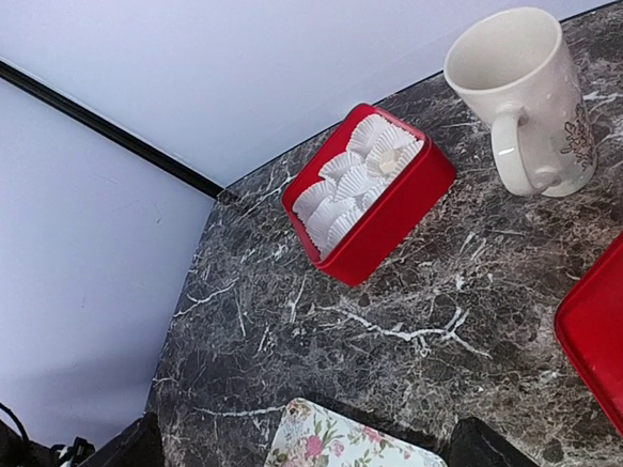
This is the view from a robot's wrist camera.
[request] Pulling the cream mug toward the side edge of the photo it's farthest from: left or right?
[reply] Left.
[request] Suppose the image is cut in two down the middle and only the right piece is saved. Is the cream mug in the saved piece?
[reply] Yes.
